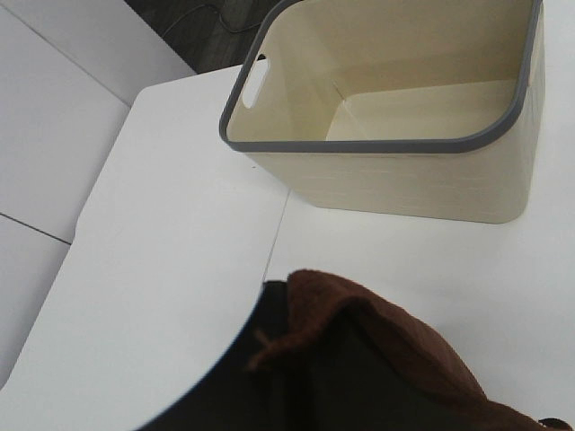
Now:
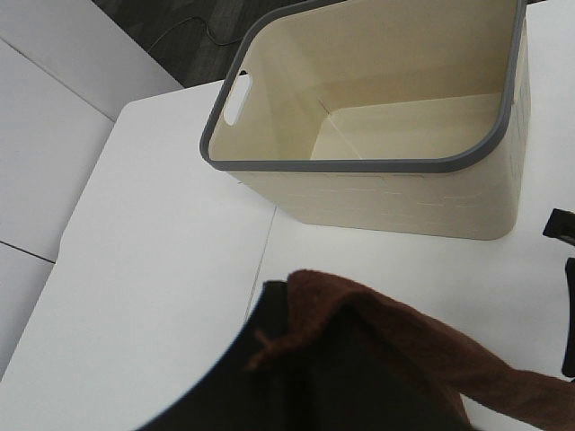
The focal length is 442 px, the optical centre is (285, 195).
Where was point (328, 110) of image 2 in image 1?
[343, 96]
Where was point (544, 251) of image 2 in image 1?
[554, 235]
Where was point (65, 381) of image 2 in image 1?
[82, 355]
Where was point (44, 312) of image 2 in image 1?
[62, 289]
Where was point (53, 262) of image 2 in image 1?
[69, 244]
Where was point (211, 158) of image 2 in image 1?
[229, 139]
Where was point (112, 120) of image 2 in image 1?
[128, 106]
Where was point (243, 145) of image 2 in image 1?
[259, 127]
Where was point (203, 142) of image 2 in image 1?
[222, 123]
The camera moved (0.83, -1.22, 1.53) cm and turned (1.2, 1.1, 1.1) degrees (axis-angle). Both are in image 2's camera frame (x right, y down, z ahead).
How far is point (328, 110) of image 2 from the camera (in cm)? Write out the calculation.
Same point in image 1: (343, 96)
Lens distortion: small
With the camera's turn undone = (343, 96) rotated by (-1.2, -1.1, -1.1) degrees = (332, 105)
Shift in y = 105 - 110 = -5 px, too small to triangulate
Depth ≈ 76.9 cm
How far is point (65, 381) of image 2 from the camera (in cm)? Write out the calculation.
Same point in image 1: (82, 355)
Lens distortion: small
With the camera's turn undone = (82, 355) rotated by (-1.2, -1.1, -1.1) degrees = (73, 371)
Shift in y = 371 - 381 = -10 px
Pixels from centre = 371 - 195 = 176 px
Depth = (focal length · move down - pixels from centre · move ahead) / shift = (442 · (-1.22) - 176 · 1.53) / (-10) = (-539.24 - 269.28) / (-10) = -808.52 / (-10) = 80.9 cm
